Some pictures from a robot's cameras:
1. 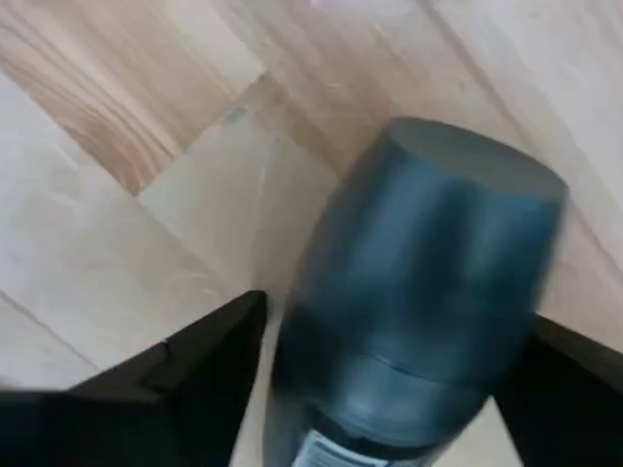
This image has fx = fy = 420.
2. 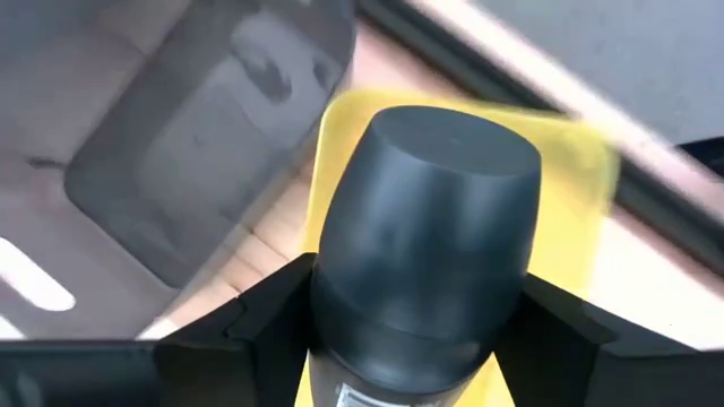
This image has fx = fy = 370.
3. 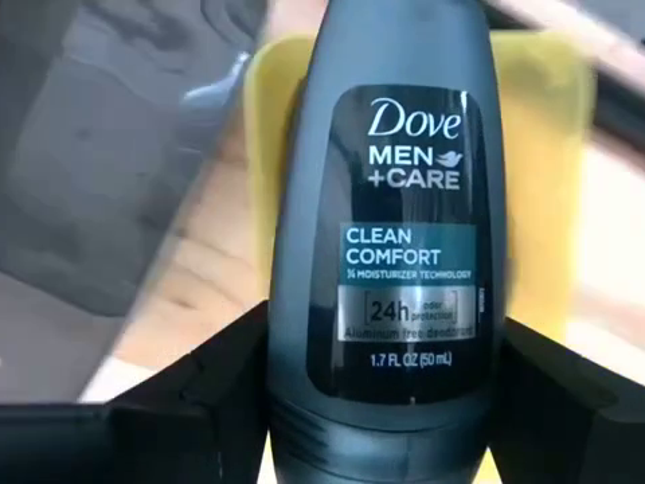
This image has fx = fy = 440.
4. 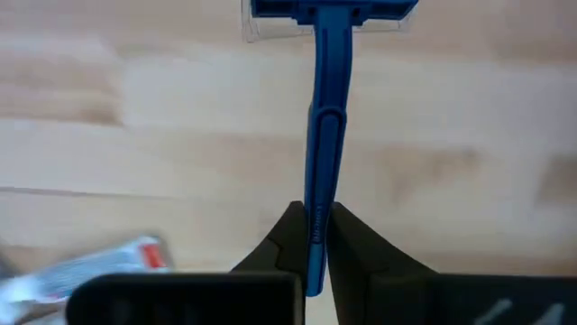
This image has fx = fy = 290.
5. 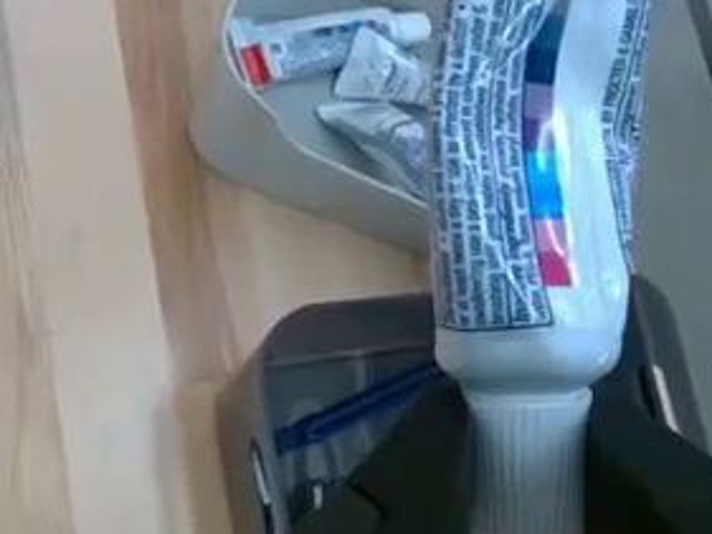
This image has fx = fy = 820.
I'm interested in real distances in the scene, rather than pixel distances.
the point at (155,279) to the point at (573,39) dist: 11 inches
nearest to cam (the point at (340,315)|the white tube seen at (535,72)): the white tube seen at (535,72)
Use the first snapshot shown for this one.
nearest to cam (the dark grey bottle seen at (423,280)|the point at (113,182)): the dark grey bottle seen at (423,280)
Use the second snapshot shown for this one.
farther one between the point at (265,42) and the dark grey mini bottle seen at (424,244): the point at (265,42)
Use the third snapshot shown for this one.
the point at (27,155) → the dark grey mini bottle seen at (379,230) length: 9 inches
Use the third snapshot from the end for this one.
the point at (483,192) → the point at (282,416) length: 2 inches
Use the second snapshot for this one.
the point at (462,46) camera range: 8 inches
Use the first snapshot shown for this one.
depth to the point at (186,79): 4 inches
